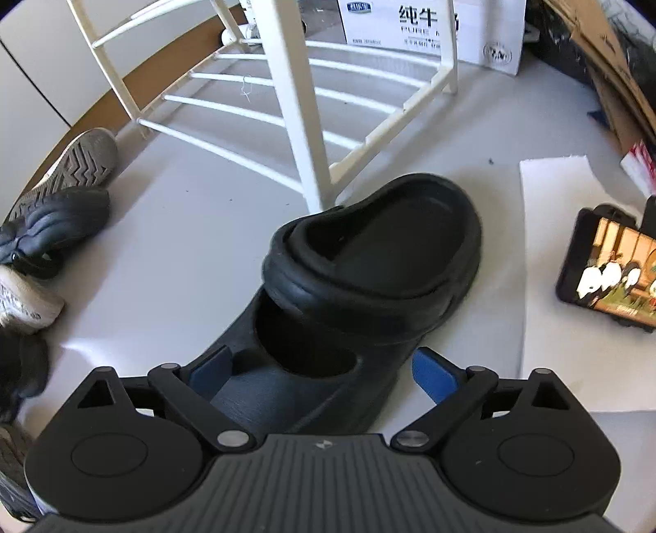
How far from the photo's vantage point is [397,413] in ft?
0.695

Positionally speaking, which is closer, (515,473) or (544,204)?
(515,473)

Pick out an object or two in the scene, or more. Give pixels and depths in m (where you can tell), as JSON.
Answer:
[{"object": "white rack", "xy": [304, 123], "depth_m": 0.173}, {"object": "floor", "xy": [185, 230], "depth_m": 0.319}, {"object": "black clog", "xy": [361, 287]}]

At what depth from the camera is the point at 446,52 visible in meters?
0.269

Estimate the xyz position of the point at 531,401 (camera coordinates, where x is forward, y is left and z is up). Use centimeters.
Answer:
(6.5, -5.7, -3.4)

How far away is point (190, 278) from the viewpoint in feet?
0.962

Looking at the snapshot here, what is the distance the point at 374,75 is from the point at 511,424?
1.451ft

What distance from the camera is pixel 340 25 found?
0.452 meters

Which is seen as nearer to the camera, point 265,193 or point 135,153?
point 265,193

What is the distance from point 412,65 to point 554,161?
0.246 m

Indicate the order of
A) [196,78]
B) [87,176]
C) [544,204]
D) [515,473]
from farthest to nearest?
1. [196,78]
2. [87,176]
3. [544,204]
4. [515,473]

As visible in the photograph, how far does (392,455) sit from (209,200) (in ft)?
1.111

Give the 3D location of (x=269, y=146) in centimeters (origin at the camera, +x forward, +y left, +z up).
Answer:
(34.0, 6.8, 16.1)

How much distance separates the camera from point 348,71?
0.371 metres

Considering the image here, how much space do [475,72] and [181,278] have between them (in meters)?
0.491

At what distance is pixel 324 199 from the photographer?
9.35 inches

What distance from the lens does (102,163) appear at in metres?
0.375

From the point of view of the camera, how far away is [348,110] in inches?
13.26
